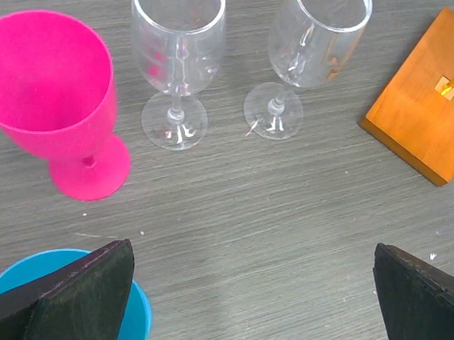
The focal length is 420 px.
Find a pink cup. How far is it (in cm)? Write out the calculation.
Location: (37, 59)
Edges: (15, 143), (107, 50)
Apparent size = sqrt((107 - 15)**2 + (143 - 50)**2) = 131 px
Physical size ~ 8.0 cm
Distance from the camera = focal length * physical size / apparent size = 420 * 8.0 / 131 = 25.6 cm
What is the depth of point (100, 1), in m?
0.451
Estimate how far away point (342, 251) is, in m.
0.430
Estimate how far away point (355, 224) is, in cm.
44.2
